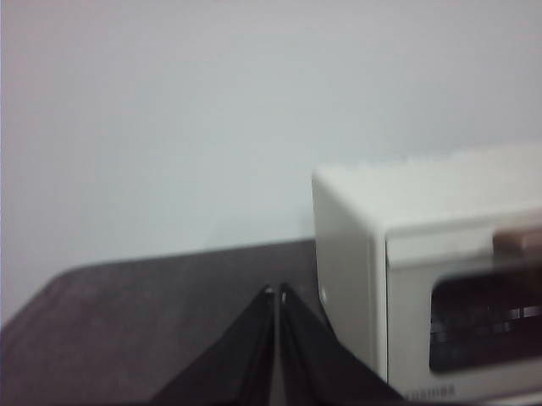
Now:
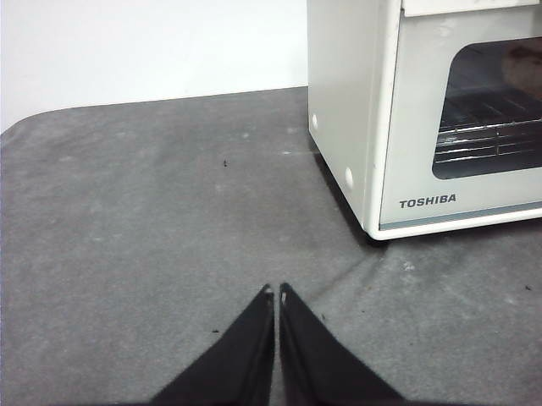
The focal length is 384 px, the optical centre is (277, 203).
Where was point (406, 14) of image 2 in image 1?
[391, 267]
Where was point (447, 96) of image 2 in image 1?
[432, 317]
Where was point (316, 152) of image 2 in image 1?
[326, 318]
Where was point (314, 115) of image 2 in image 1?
[323, 289]
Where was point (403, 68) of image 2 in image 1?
[394, 299]
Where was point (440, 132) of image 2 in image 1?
[431, 340]
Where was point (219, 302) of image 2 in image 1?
out of view
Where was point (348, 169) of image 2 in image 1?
hidden
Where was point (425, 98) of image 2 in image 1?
[414, 318]
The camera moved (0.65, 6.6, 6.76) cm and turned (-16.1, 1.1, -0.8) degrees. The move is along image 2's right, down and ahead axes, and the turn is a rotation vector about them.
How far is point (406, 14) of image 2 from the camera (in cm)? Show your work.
In image 1: (391, 267)
Lens distortion: small
Without the rotation = (391, 267) rotated by (16.1, -1.1, 0.8) degrees = (382, 160)
Disparity in y = 160 − 14 = 146 px
Pixels from centre = 160 − 203 = -43 px
Depth = (focal length × move down − pixels from centre × move ahead) ÷ disparity = (384 × 6.6 − (-43) × 6.76) ÷ 146 = (2534.4 − (-290.68)) ÷ 146 = 2825.08 ÷ 146 = 19.3 cm
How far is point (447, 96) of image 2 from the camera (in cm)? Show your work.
In image 1: (432, 317)
Lens distortion: small
Without the rotation = (432, 317) rotated by (16.1, -1.1, 0.8) degrees = (416, 207)
Disparity in y = 207 − 96 = 111 px
Pixels from centre = 207 − 203 = 4 px
Depth = (focal length × move down − pixels from centre × move ahead) ÷ disparity = (384 × 6.6 − 4 × 6.76) ÷ 111 = (2534.4 − 27.04) ÷ 111 = 2507.36 ÷ 111 = 22.6 cm
